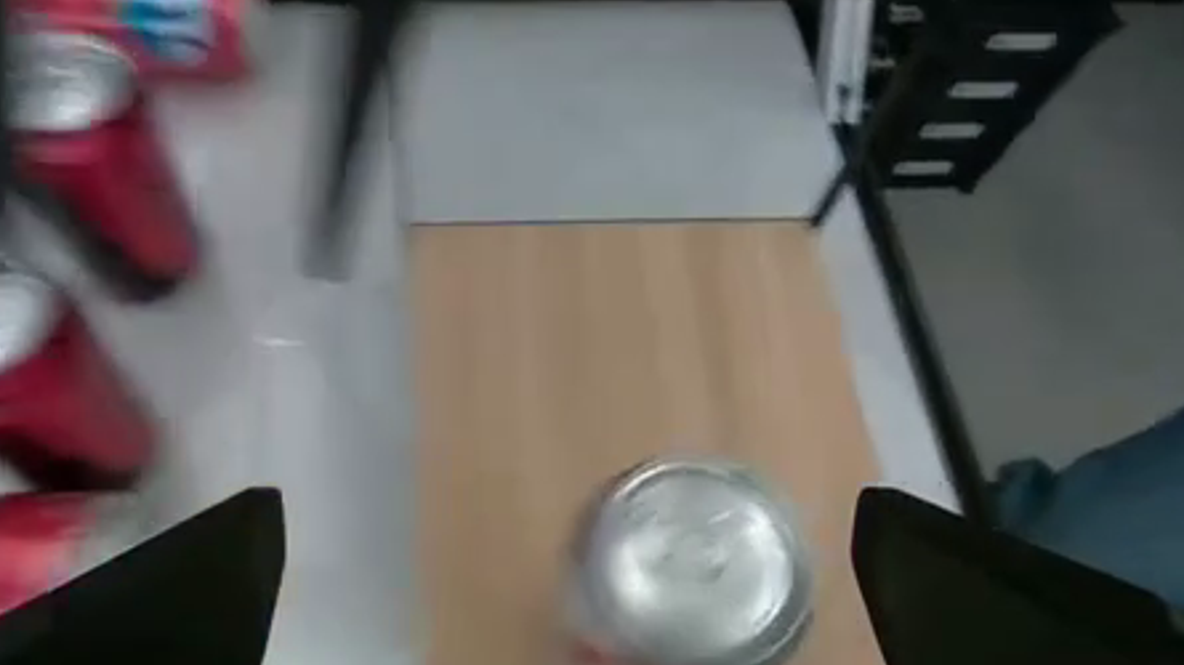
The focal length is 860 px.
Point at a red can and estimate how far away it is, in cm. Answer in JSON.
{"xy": [91, 155], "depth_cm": 33.8}
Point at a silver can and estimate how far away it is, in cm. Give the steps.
Position in the image: (690, 562)
Edges: (565, 593), (810, 593)
Size in pixels = 810 - 565 = 245 px
Actual size: about 6.1 cm
Depth = focal length * actual size / size in pixels = 860 * 6.1 / 245 = 21.4 cm
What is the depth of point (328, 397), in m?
0.413
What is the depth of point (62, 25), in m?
0.455
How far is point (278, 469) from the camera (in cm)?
39.5
